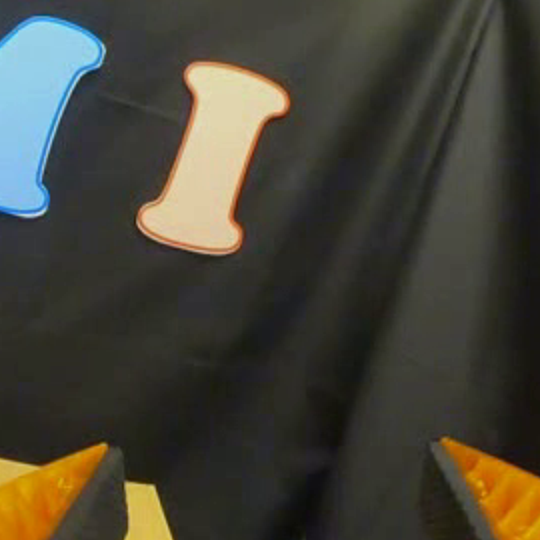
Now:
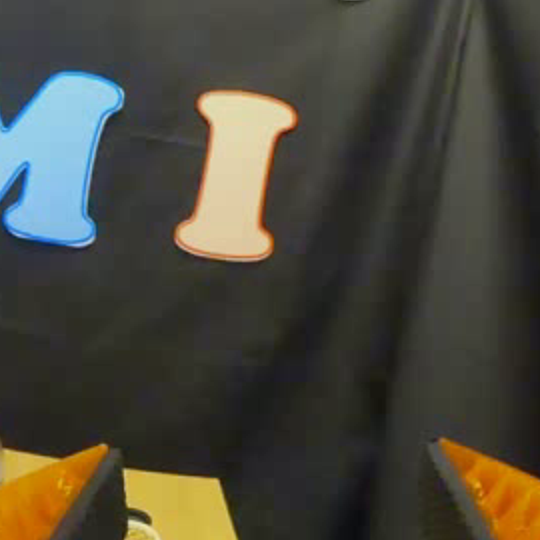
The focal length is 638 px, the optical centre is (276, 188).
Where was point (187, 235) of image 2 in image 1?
[150, 218]
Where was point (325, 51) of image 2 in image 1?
[330, 35]
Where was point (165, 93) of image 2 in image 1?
[149, 55]
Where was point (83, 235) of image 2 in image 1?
[33, 204]
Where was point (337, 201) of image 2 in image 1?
[317, 199]
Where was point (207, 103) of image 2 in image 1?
[194, 74]
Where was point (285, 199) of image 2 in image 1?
[262, 191]
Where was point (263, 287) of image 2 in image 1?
[224, 283]
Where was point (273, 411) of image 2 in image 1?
[218, 415]
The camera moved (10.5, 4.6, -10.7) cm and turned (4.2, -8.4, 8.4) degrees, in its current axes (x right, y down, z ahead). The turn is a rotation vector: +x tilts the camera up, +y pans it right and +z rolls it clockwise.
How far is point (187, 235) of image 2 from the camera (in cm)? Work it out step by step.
Match in image 1: (150, 218)
Lens distortion: too large to triangulate
Depth by eye ≈ 96.6 cm
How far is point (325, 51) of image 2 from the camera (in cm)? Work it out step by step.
Match in image 1: (330, 35)
Lens distortion: too large to triangulate
Depth by eye ≈ 104.3 cm
